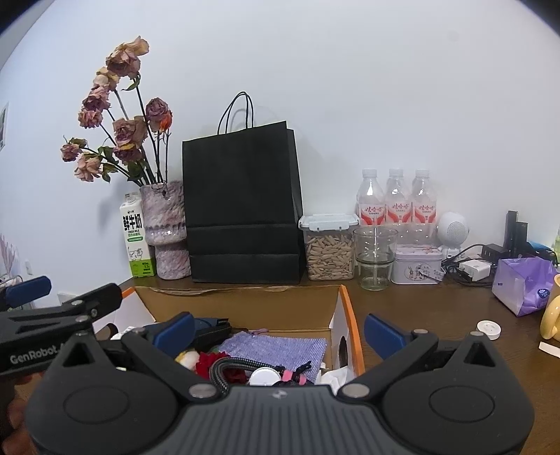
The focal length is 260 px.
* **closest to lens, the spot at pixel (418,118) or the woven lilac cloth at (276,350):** the woven lilac cloth at (276,350)
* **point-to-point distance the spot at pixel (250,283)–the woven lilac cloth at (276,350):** 28.3 centimetres
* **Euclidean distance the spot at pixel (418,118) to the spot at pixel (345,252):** 38.0 centimetres
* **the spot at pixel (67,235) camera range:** 85.1 centimetres
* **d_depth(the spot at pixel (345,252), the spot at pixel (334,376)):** 31.0 centimetres
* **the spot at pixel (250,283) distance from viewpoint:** 56.8 centimetres
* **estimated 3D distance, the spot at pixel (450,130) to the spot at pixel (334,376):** 61.9 centimetres
